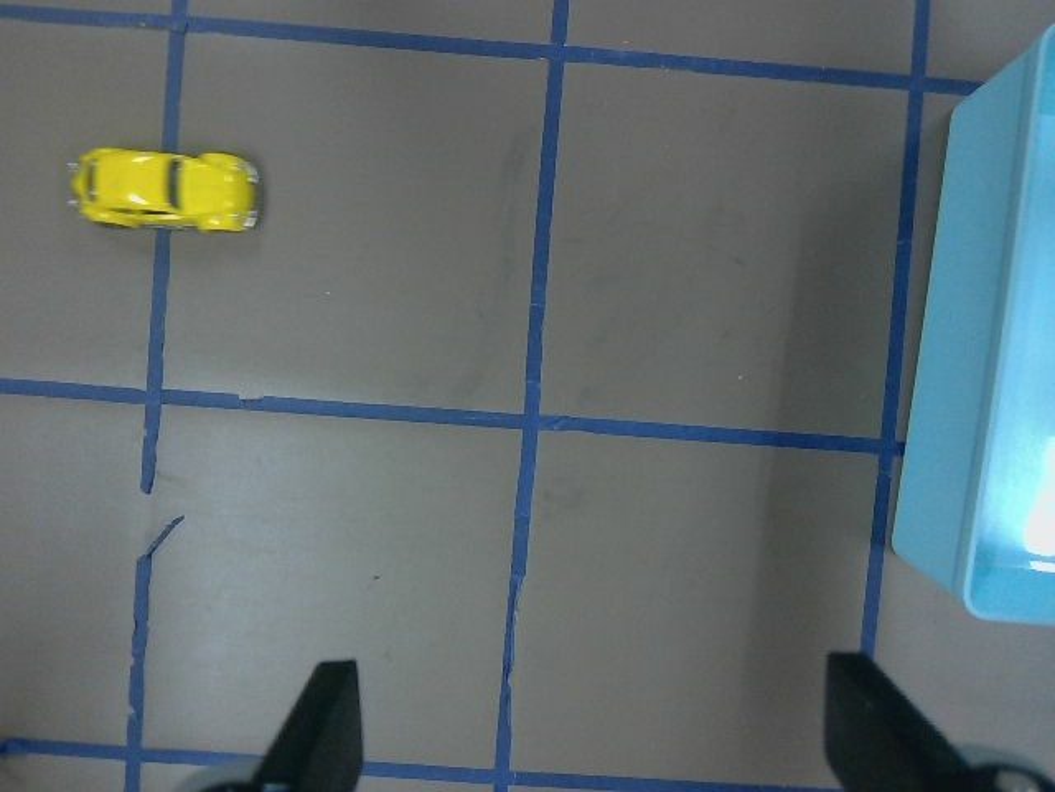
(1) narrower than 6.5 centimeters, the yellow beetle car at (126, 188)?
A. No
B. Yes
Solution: B. Yes
